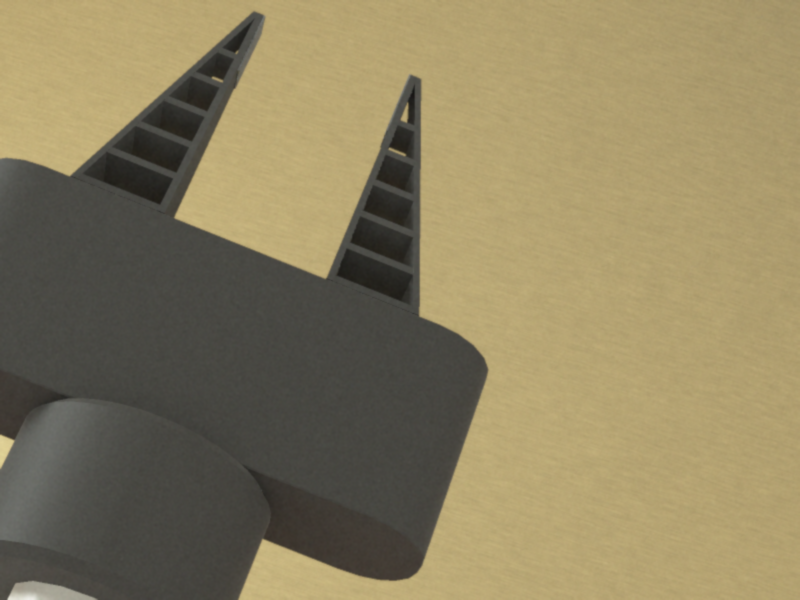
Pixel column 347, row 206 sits 1.70m from the camera.
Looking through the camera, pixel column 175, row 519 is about 0.43m away.
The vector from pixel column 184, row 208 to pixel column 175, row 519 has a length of 1.27m.
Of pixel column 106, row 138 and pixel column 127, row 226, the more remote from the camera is pixel column 106, row 138.
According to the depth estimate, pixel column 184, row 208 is 1.68m from the camera.
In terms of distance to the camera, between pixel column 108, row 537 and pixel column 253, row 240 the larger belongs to pixel column 253, row 240.
